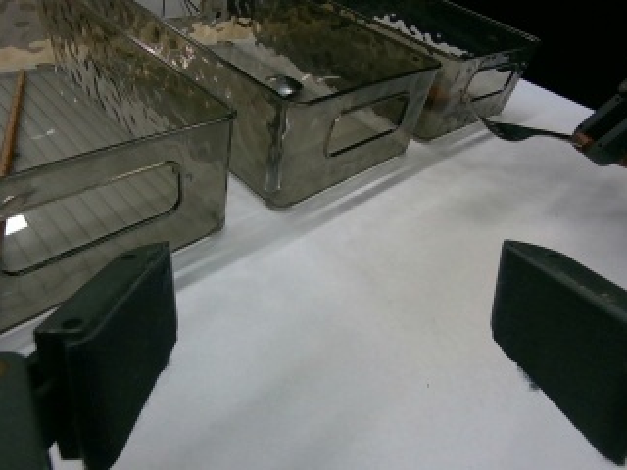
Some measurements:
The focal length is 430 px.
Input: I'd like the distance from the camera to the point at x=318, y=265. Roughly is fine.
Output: ~25 cm
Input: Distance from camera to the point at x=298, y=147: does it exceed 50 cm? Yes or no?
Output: no
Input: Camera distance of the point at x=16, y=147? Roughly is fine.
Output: ~27 cm
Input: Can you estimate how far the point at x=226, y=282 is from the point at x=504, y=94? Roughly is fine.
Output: ~36 cm
